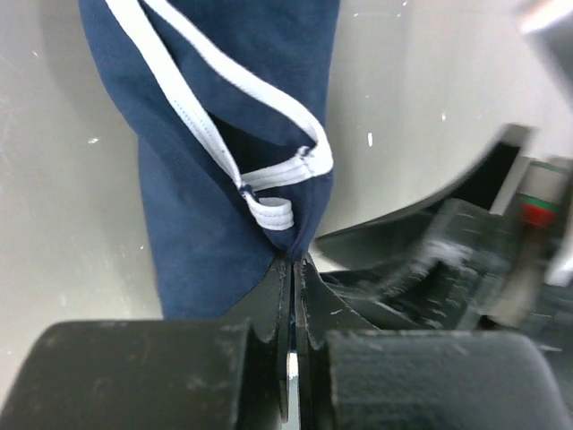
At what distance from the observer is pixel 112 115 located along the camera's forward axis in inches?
5.36

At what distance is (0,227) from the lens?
13.2 centimetres

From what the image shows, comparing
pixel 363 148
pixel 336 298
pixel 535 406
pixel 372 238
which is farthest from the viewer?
pixel 363 148

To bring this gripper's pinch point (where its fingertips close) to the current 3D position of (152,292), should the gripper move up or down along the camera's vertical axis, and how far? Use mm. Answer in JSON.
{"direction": "down", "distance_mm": 19}

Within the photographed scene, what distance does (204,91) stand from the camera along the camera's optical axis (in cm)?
13.7

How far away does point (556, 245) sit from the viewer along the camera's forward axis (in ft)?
0.318

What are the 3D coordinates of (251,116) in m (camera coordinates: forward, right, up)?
(0.145, -0.017, 0.041)

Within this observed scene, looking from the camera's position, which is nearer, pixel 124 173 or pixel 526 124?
pixel 124 173

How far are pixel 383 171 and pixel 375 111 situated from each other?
0.129 feet

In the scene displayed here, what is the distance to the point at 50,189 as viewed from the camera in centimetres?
13.5

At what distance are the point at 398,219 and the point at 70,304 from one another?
6.11 inches

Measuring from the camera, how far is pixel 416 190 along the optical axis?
242 millimetres

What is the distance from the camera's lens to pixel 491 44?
22.4cm

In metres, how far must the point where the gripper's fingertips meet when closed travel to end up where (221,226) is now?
0.034

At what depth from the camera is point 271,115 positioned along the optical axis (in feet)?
0.476

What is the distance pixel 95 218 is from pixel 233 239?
59mm

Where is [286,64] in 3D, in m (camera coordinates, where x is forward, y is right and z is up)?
(0.153, -0.002, 0.067)

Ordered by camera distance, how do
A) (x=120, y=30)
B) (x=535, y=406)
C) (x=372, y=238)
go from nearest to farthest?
(x=535, y=406) < (x=120, y=30) < (x=372, y=238)

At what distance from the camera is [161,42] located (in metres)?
0.125

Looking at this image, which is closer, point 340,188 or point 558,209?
point 558,209

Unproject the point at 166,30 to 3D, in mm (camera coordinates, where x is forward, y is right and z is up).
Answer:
(127, -45, 68)

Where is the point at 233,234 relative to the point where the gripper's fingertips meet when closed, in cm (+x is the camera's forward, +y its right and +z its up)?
(0.3, -2.6, 1.1)

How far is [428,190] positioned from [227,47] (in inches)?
6.71

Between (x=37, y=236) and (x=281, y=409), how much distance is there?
0.125 metres

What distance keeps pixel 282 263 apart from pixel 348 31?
4.78 inches

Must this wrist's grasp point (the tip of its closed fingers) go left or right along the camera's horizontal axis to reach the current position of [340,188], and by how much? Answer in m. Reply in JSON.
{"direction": "right", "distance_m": 0.029}

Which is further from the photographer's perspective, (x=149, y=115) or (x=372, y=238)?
(x=372, y=238)
